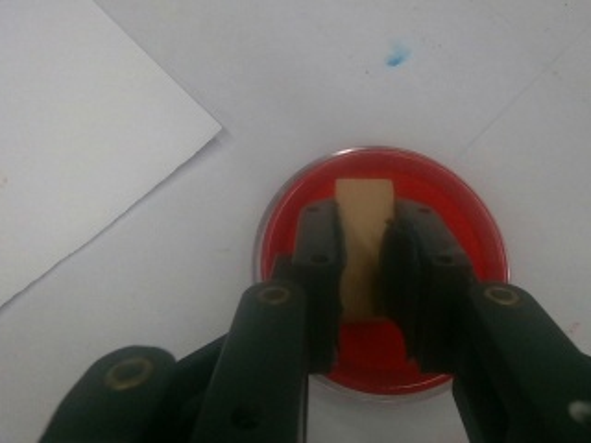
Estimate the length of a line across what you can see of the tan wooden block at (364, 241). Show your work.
Physical size ≈ 3.8 cm
Edges: (364, 179), (364, 320)
Size in the image = 320 − 179 = 141 px
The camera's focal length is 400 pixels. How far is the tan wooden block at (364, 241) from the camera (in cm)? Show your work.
Depth = focal length × physical size / size in the image = 400 × 3.8 / 141 = 10.8 cm
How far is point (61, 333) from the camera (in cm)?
12.1
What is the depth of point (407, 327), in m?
0.087
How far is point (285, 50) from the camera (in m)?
0.159
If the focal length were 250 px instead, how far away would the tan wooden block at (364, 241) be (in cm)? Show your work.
Depth = focal length × physical size / size in the image = 250 × 3.8 / 141 = 6.7 cm
